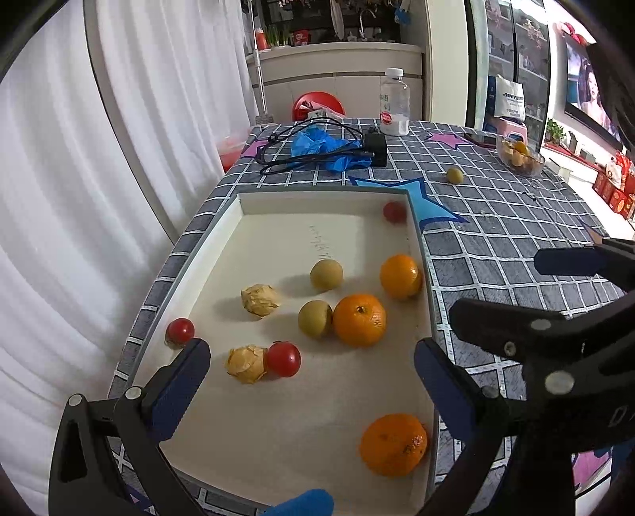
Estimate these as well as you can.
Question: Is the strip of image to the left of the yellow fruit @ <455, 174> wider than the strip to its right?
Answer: yes

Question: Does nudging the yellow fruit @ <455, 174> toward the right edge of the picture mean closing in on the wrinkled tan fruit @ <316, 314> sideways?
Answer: no

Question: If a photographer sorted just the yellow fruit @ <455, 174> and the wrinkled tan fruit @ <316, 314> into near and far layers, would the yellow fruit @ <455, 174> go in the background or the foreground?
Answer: the background

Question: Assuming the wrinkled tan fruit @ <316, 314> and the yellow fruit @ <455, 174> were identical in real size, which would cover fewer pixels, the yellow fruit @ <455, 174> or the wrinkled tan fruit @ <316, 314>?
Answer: the yellow fruit

